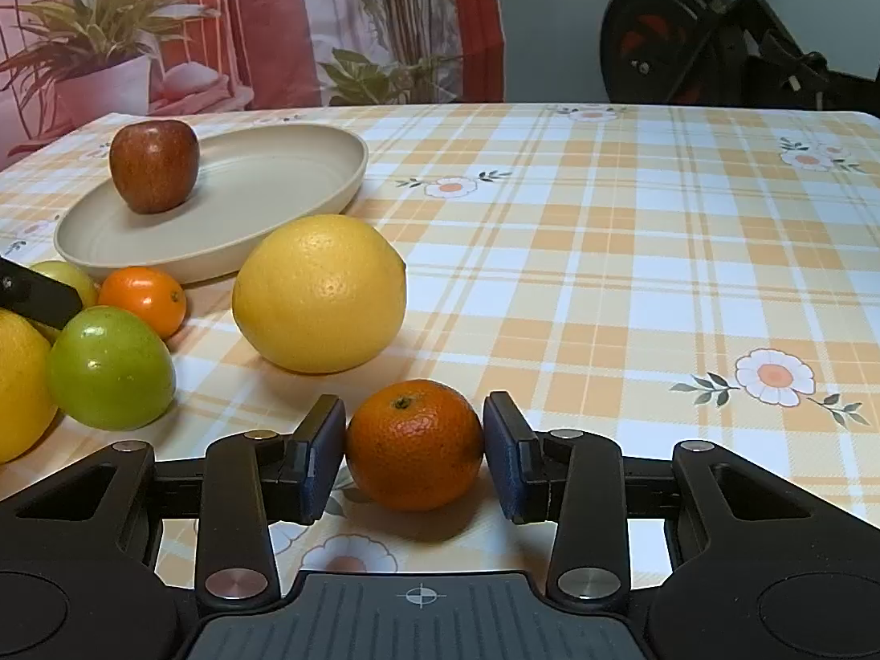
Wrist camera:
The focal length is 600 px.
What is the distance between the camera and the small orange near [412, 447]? 13.3 cm
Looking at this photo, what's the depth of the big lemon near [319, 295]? 19.1 cm
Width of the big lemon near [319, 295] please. 5.9 cm
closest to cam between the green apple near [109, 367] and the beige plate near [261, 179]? The green apple
